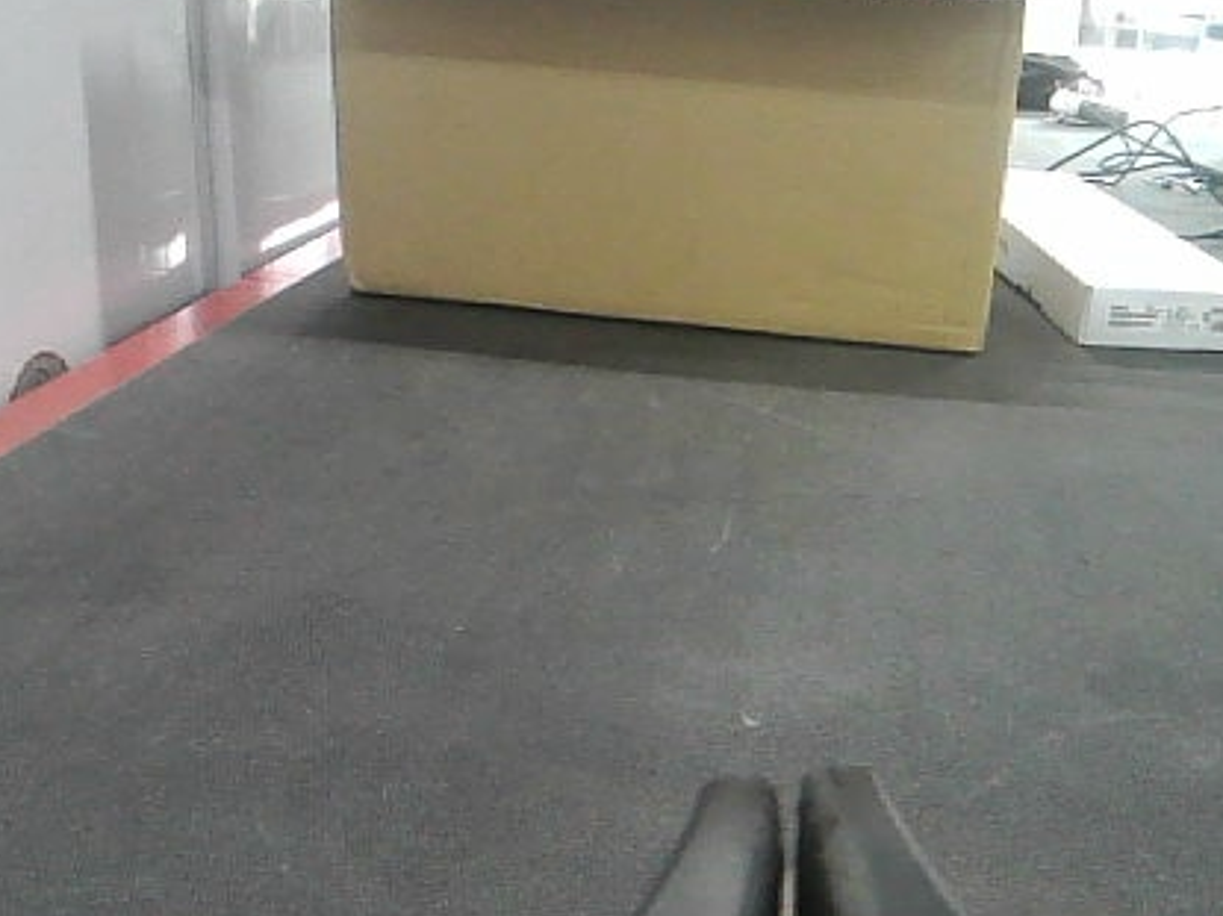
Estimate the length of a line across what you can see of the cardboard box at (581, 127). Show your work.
True size ≈ 45.1 cm
Endpoints: (336, 105), (1002, 166)
Size in pixels = sqrt((1002 - 336)^2 + (166 - 105)^2) = 669 px
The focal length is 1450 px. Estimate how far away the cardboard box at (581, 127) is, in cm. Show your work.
Distance = focal length * true size / size in pixels = 1450 * 45.1 / 669 = 97.8 cm
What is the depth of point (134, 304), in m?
0.970
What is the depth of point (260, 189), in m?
1.172
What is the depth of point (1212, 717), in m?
0.540
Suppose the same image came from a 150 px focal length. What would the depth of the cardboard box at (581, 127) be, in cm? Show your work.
Distance = focal length * true size / size in pixels = 150 * 45.1 / 669 = 10.1 cm
